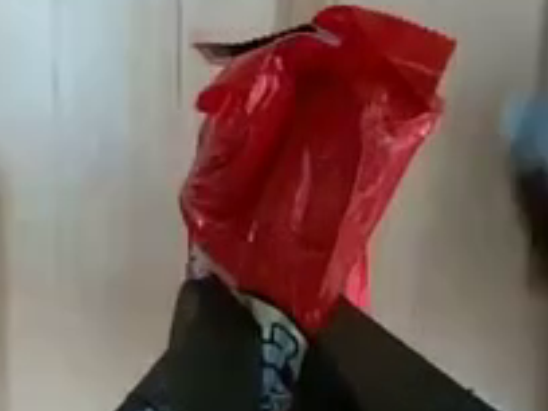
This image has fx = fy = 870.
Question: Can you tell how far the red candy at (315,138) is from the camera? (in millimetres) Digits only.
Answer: 97

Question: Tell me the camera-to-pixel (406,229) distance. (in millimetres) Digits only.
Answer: 149

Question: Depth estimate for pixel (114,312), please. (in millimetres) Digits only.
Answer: 146

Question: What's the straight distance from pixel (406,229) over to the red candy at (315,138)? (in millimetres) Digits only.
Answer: 57

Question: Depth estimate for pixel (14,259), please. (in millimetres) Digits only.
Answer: 143

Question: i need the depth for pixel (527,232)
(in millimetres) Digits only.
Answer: 151

